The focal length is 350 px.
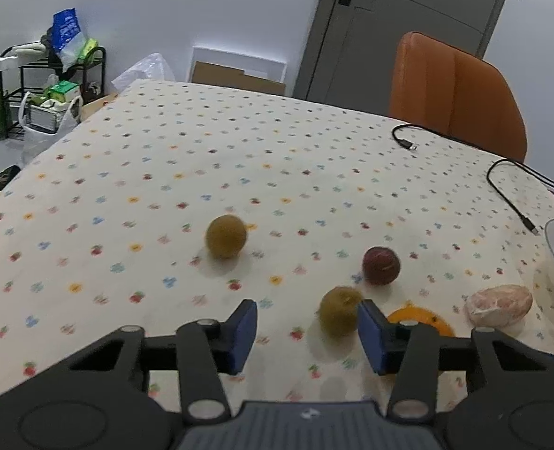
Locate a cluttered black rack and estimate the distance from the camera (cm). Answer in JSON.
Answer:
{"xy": [50, 80], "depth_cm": 136.4}

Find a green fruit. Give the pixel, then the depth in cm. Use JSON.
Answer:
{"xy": [339, 311], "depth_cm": 17.6}

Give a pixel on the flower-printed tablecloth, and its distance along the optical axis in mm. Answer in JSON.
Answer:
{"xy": [172, 174], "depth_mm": 277}

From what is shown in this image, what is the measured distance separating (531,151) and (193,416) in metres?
1.488

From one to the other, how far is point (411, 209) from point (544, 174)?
1123 millimetres

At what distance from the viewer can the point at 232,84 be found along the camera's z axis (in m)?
1.556

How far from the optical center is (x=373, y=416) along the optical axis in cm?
5.6

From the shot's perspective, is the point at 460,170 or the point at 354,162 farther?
the point at 460,170

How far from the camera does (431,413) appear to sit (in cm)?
5.6

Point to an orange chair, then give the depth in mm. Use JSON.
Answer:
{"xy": [454, 95], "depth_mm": 663}

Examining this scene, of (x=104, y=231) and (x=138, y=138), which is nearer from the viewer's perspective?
(x=104, y=231)

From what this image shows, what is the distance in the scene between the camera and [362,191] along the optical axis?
1.046 feet

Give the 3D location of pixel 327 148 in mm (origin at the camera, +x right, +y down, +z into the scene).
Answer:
(54, -84, 376)

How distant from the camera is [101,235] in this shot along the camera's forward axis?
207 millimetres

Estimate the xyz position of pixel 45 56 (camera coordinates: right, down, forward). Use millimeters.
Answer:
(-1202, -842, 1334)

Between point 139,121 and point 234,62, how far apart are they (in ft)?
4.476

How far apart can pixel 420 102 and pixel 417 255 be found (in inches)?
16.52

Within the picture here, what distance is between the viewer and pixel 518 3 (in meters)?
1.122

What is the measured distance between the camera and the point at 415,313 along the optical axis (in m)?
0.168

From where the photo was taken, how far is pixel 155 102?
387 mm

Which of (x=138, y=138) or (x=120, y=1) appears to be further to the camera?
(x=120, y=1)
